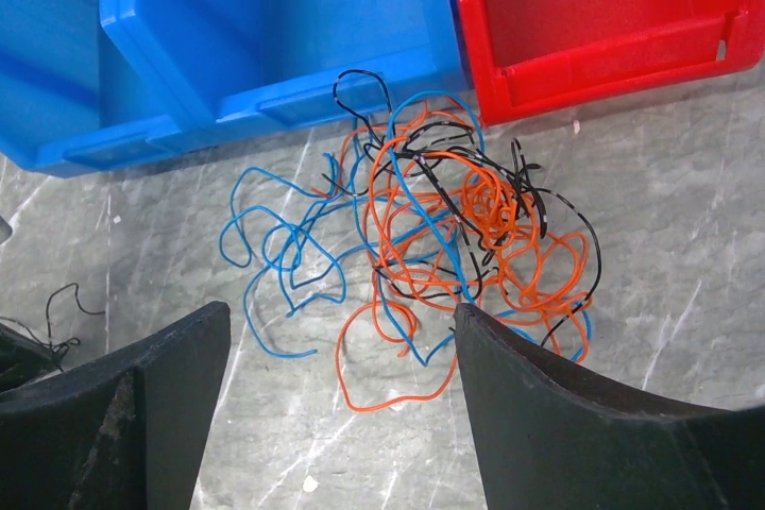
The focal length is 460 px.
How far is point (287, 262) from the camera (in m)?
0.30
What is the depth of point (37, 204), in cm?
39.3
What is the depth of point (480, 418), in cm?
11.4
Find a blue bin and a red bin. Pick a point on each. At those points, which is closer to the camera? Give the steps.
Blue bin: pixel (96, 84), depth ≈ 36.9 cm
Red bin: pixel (562, 53), depth ≈ 21.1 cm
Compare the depths: 21.1 < 36.9
Answer: red bin
